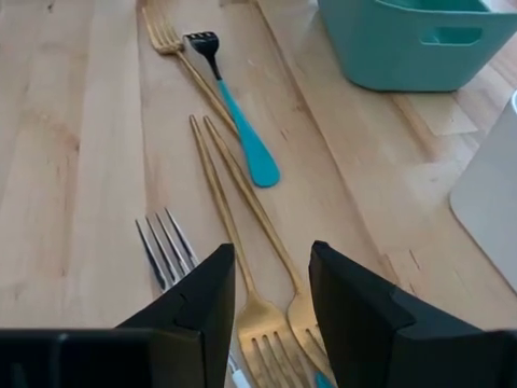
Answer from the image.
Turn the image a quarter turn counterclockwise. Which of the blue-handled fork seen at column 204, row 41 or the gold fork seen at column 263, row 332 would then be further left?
the blue-handled fork
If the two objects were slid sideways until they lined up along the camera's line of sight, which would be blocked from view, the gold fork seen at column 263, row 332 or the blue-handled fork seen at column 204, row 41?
the blue-handled fork
